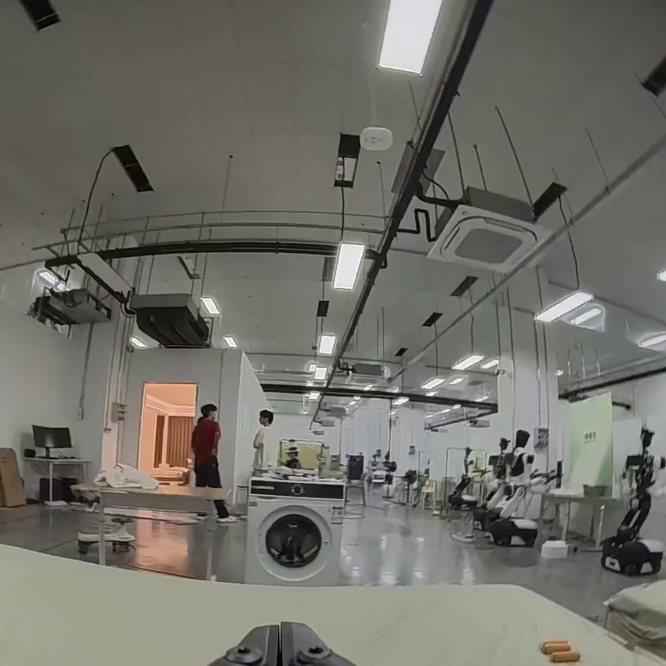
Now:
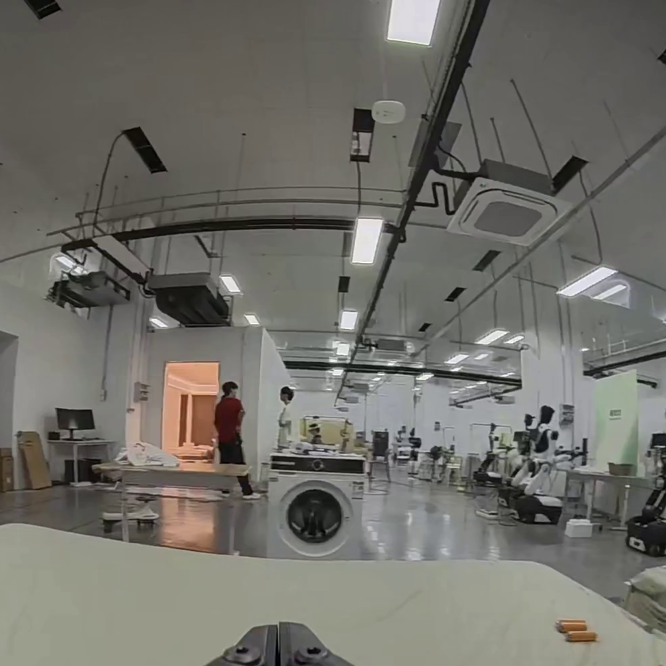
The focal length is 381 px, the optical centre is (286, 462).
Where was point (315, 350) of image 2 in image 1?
[292, 373]
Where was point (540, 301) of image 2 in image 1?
[516, 326]
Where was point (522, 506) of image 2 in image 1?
[497, 529]
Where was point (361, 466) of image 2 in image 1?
[340, 491]
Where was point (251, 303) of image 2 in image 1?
[230, 325]
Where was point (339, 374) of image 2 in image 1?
[315, 397]
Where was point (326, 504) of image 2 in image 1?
[305, 529]
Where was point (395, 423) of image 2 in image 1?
[370, 447]
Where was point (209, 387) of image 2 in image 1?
[186, 409]
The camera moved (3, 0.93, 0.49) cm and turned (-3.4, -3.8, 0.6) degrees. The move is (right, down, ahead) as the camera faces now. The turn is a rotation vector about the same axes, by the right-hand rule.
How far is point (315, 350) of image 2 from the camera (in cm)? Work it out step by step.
Match in image 1: (292, 373)
Lens distortion: small
With the camera's turn undone = (292, 373) rotated by (3.4, 3.8, -0.6) degrees = (317, 348)
Disparity in x = 317 − 315 = 2 px, too small to triangulate
Depth ≈ 888.0 cm
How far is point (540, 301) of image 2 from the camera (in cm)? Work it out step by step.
Match in image 1: (516, 326)
Lens distortion: too large to triangulate
Depth ≈ 606.7 cm
